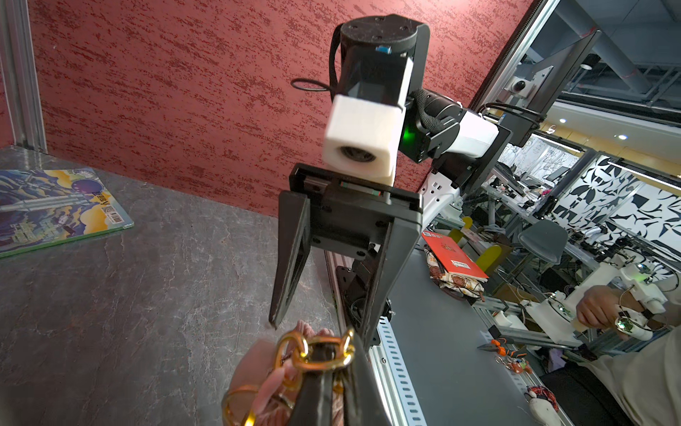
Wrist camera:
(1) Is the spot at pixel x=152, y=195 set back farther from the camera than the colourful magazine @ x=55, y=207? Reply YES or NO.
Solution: YES
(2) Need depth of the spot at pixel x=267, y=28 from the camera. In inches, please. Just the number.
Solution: 21.1
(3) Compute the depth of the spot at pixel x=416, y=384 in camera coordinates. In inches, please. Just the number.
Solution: 18.6
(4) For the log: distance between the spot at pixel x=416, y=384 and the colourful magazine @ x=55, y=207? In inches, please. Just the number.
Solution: 29.1
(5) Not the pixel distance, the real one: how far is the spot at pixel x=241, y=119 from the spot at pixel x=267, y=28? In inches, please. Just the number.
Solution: 8.0
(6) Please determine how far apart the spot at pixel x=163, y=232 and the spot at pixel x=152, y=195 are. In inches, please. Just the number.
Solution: 5.0
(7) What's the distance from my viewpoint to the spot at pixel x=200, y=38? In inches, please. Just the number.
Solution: 20.6
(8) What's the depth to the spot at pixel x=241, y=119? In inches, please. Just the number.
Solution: 24.4
